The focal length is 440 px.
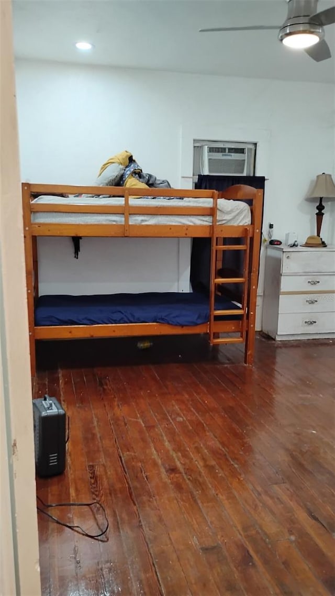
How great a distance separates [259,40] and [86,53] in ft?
4.52

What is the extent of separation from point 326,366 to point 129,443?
6.47ft

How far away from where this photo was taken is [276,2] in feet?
8.60

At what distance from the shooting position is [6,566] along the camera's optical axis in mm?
667

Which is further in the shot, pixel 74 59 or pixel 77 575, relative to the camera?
pixel 74 59

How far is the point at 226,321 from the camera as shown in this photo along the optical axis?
3.50 meters

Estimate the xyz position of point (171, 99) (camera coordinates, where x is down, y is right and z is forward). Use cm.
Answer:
(-183, 4, 409)

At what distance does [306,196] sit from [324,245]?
0.56 m

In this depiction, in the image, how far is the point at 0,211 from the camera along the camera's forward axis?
613mm

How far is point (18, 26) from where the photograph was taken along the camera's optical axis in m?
3.04

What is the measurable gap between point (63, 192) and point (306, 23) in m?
1.75

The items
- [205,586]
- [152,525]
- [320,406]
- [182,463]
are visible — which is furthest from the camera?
[320,406]

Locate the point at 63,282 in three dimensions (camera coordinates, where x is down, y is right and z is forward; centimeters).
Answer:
(-14, -97, 411)

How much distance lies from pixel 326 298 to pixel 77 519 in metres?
3.30

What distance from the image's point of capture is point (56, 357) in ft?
12.1

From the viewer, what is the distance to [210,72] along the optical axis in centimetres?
403

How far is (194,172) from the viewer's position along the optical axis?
4.29m

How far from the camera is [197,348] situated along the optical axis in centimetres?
405

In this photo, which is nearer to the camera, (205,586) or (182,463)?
(205,586)

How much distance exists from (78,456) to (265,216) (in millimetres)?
3144

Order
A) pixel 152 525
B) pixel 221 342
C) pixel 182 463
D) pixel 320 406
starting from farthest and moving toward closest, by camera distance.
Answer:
1. pixel 221 342
2. pixel 320 406
3. pixel 182 463
4. pixel 152 525

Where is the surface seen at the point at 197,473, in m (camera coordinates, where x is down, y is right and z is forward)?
(0.82, 0.14, 2.07)

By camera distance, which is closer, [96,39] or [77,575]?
[77,575]
